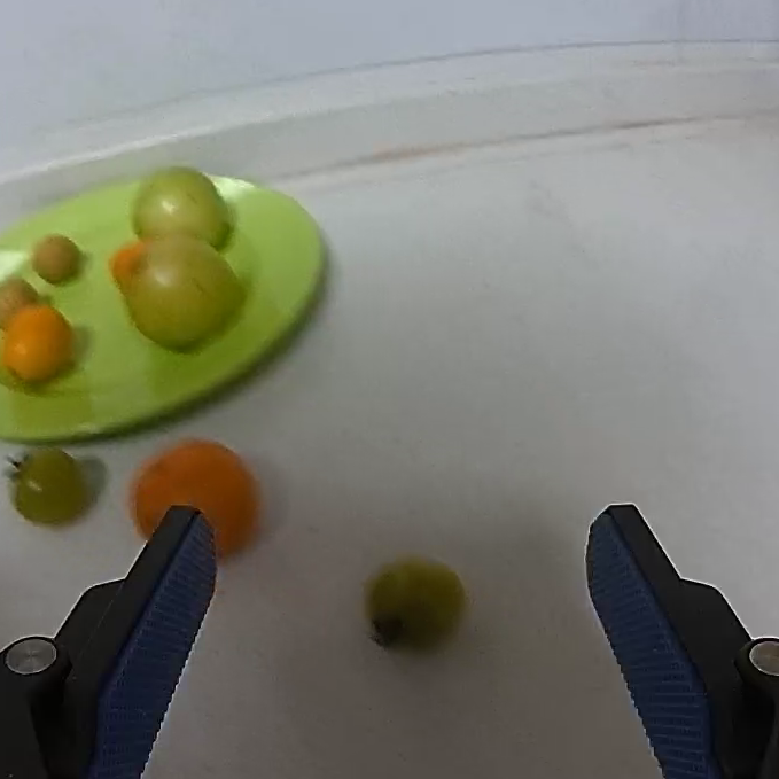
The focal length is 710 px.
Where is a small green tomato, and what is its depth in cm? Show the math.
Position in the image: (415, 604)
Endpoints: (365, 601), (466, 606)
Span in the image = √((466 - 365)² + (606 - 601)²) = 101 px
Physical span ≈ 2.9 cm
Depth = focal length · physical span / span in the image = 710 · 2.9 / 101 = 20.4 cm
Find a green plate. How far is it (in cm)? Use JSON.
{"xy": [278, 317], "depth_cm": 30.3}
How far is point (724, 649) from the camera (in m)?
0.074
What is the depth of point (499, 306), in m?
0.332
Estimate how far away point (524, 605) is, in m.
0.208
